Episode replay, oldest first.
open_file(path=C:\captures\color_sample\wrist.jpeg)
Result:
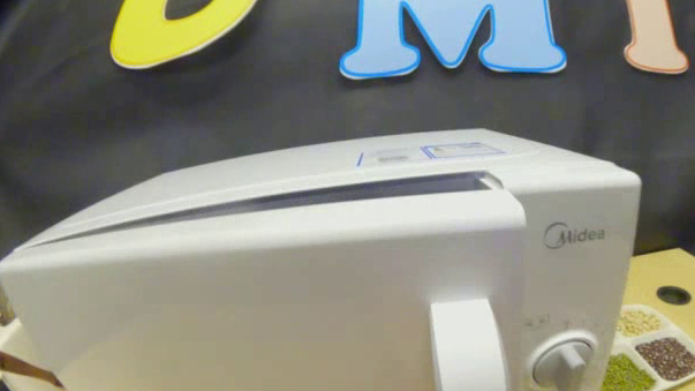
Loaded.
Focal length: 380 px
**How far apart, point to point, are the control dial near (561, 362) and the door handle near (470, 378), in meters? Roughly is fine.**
Approx. 0.11 metres

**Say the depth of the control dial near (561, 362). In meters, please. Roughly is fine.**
Approx. 0.16 metres

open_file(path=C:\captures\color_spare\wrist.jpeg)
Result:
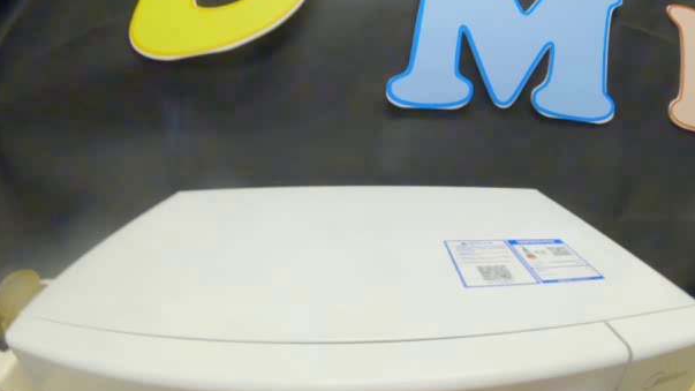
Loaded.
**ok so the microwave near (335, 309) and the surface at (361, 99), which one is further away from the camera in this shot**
The surface at (361, 99)

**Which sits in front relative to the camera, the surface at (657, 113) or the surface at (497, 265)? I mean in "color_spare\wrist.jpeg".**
The surface at (497, 265)

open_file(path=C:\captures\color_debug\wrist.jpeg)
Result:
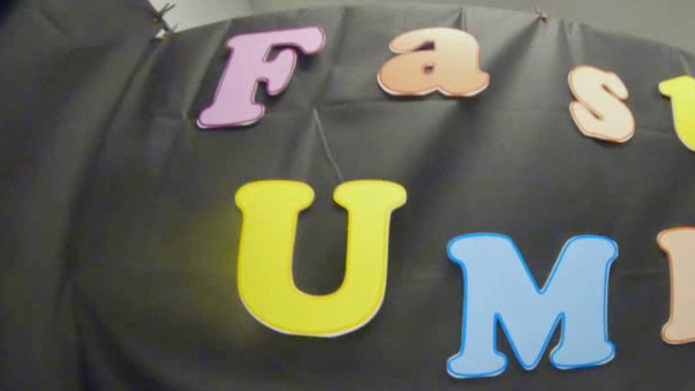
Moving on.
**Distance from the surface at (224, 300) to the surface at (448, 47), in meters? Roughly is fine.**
Approx. 0.82 metres

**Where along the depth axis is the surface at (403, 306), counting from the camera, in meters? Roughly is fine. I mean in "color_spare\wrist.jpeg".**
Approx. 0.16 metres

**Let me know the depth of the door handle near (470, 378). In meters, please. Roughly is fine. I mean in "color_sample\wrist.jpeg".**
Approx. 0.09 metres

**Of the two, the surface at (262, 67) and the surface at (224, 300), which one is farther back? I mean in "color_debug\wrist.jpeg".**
The surface at (262, 67)

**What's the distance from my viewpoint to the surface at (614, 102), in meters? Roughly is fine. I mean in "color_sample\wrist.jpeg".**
Approx. 0.50 metres

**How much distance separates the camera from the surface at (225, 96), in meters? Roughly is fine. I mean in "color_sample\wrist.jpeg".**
Approx. 0.54 metres

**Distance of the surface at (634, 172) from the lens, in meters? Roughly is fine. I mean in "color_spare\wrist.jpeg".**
Approx. 0.48 metres

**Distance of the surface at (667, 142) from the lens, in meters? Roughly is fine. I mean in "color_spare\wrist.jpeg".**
Approx. 0.46 metres

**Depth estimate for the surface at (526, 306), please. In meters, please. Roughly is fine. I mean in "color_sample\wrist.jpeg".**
Approx. 0.16 metres

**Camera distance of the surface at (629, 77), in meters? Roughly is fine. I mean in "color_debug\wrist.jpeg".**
Approx. 0.77 metres

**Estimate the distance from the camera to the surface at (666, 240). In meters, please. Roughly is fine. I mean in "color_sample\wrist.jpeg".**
Approx. 0.49 metres

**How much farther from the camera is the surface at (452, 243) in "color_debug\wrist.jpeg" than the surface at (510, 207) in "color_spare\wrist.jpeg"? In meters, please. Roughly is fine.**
0.35 metres

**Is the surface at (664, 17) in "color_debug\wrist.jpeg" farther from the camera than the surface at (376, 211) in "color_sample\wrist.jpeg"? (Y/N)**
Y

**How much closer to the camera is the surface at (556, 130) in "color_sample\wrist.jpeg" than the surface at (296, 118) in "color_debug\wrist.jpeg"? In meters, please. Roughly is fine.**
0.29 metres

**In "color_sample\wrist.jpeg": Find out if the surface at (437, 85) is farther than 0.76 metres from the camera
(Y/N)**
N

